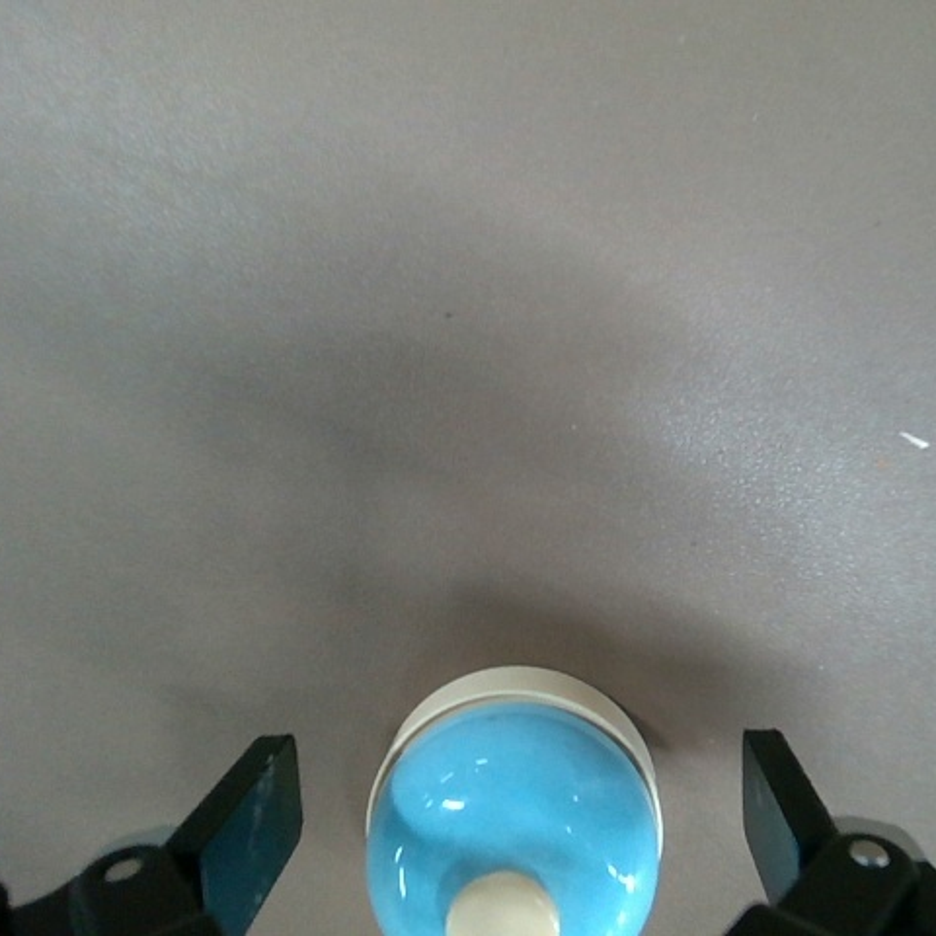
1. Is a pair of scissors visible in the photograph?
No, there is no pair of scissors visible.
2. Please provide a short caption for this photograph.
A glossy blue domed object with a cream rim and knob rests on a plain grey surface.
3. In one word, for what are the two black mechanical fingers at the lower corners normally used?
Grasping
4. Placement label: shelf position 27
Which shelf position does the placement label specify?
Shelf position 27
